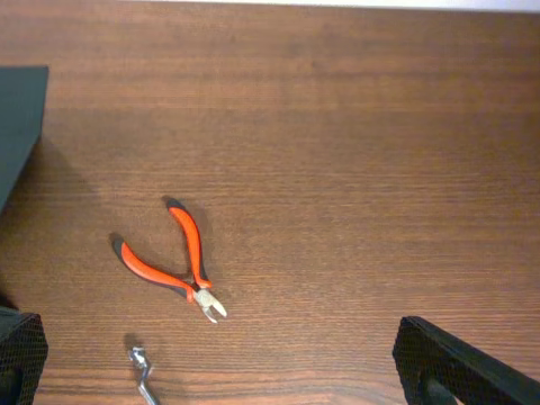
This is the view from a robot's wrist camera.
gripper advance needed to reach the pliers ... 16.9 centimetres
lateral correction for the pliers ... 2.2 centimetres left
